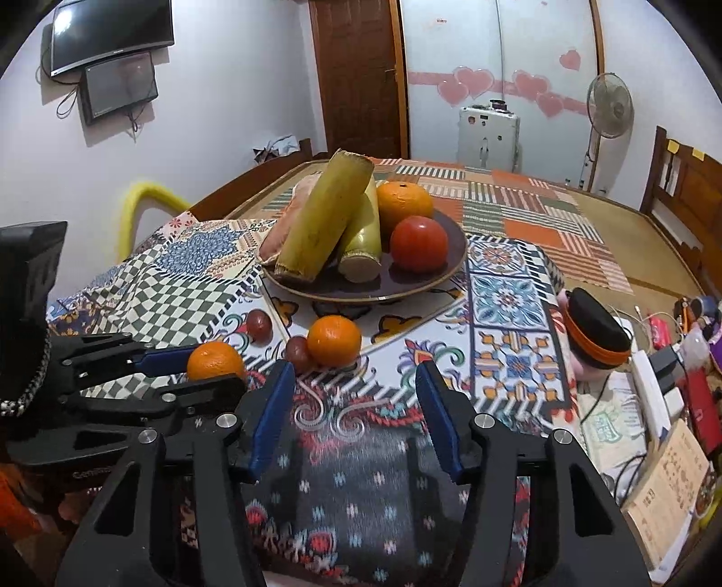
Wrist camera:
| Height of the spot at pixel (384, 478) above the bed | 0.0 centimeters |
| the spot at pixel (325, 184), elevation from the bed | 9.1 centimeters |
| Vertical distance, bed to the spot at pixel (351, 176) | 9.5 centimeters |
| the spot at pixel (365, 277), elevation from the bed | 1.9 centimeters |
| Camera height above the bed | 14.9 centimeters |
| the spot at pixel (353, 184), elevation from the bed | 8.8 centimeters |
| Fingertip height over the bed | 3.8 centimeters |
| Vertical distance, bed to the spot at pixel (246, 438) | 7.8 centimeters |
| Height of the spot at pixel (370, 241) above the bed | 4.7 centimeters |
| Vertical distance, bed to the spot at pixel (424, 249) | 4.0 centimeters |
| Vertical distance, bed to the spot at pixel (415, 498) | 0.0 centimeters |
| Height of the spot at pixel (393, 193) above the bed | 6.2 centimeters |
